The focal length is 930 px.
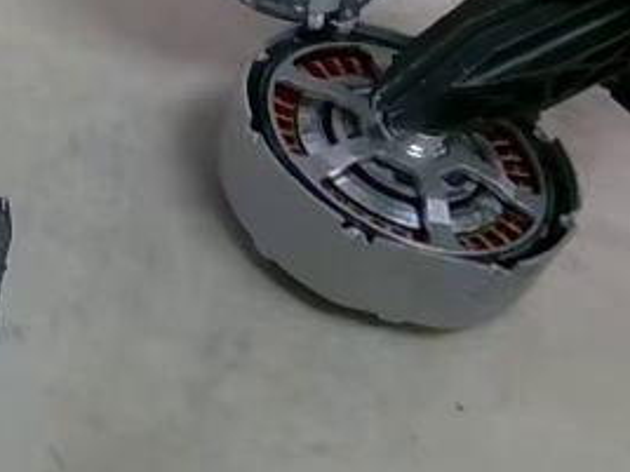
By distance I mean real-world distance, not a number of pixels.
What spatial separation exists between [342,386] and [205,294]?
0.124 feet

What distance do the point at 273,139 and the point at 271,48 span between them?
0.037 m

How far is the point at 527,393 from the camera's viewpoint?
23.6 centimetres

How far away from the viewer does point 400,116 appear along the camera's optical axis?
0.770 ft

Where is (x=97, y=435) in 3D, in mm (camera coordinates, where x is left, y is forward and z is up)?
(44, 187, -40)

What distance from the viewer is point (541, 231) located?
23.6 centimetres

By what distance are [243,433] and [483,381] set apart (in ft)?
0.216

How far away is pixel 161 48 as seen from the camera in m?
0.276

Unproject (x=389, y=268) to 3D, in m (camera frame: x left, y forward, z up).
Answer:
(-0.016, 0.212, -0.007)

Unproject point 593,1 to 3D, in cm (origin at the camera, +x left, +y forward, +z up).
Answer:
(-6.9, 23.3, 5.9)

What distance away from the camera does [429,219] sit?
0.222 meters

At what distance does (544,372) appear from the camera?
243mm

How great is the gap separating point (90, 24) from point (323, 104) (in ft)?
0.271

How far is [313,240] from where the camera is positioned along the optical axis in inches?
8.41

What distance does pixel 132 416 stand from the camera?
0.192 meters

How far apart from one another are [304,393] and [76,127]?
9.2 centimetres

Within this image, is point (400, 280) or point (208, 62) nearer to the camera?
point (400, 280)

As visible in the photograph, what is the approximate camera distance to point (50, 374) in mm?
191

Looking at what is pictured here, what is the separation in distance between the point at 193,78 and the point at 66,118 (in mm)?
45
